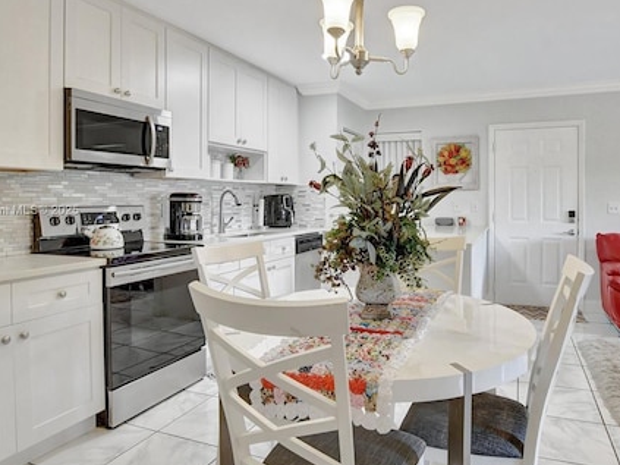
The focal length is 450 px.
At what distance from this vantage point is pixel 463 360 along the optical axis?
3.97ft

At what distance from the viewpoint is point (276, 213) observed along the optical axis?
4.54m

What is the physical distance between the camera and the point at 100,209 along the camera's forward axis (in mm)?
3040

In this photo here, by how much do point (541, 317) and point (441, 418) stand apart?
133 inches

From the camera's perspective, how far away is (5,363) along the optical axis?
206cm

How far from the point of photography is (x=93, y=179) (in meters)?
3.03

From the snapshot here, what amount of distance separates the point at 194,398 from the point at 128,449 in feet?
1.87

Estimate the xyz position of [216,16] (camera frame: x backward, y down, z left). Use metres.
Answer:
(-2.98, -1.41, 0.60)

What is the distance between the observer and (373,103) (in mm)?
5453

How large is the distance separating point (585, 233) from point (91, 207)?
178 inches

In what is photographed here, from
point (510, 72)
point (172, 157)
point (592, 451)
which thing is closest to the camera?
point (592, 451)

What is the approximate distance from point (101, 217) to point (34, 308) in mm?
986

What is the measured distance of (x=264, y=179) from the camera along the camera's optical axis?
429 cm

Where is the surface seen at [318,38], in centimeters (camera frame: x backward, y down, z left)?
(-328, -143, -7)

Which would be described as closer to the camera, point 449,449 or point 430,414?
point 449,449

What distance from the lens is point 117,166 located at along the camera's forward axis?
291cm

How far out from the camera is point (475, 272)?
354 centimetres

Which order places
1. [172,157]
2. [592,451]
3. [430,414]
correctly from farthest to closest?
[172,157]
[592,451]
[430,414]

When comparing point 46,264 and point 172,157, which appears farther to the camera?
point 172,157

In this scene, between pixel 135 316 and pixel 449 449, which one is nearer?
pixel 449 449

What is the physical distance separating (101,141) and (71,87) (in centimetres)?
32

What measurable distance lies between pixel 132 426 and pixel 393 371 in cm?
191

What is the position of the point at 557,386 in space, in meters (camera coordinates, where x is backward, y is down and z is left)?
(-2.75, 0.97, -1.57)
